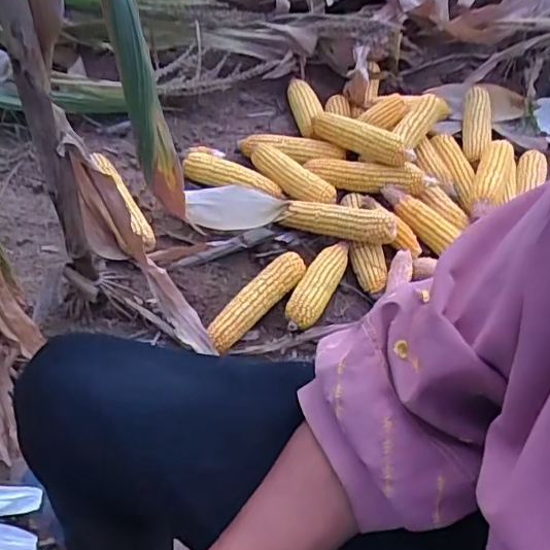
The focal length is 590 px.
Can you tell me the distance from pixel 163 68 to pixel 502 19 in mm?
720

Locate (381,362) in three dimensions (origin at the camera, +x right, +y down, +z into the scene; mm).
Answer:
(64, 53, 358)

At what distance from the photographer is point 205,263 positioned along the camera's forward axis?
99.9cm

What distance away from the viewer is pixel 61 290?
3.025 ft

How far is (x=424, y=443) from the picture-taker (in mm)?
338

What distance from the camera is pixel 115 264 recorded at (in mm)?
976

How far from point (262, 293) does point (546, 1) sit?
0.97 meters

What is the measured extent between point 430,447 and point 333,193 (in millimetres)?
758

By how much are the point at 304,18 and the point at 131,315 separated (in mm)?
736

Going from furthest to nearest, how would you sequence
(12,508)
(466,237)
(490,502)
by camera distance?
(12,508)
(466,237)
(490,502)

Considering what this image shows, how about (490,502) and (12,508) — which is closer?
(490,502)

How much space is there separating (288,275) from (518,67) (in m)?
0.85

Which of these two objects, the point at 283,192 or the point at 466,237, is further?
the point at 283,192

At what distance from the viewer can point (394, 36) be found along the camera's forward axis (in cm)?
128.6

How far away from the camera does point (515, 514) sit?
24.3 centimetres

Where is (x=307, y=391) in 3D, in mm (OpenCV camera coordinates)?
(22, 78, 394)

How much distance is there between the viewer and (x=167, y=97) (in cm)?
120.0

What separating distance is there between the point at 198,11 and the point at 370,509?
115.2 centimetres

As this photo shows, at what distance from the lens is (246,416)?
0.41 metres

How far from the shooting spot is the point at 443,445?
33.9cm

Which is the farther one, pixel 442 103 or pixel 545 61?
pixel 545 61

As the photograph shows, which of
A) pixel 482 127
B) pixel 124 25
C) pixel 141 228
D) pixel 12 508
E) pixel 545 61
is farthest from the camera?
pixel 545 61

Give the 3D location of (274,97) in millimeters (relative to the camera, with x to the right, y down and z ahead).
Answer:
(-1, -377, 1256)
